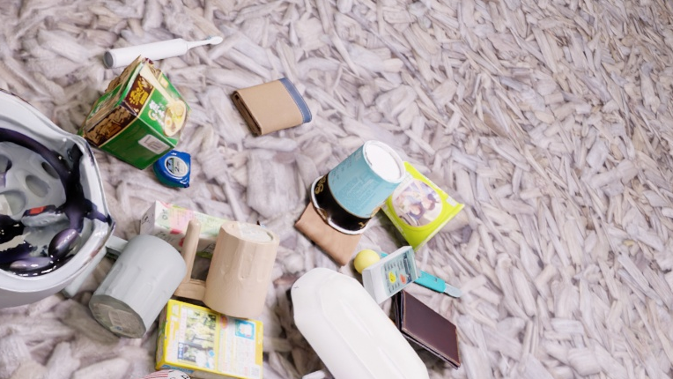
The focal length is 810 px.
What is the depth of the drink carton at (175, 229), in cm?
108.5
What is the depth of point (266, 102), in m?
1.280
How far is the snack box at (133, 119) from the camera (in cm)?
109.8
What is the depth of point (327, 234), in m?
1.250
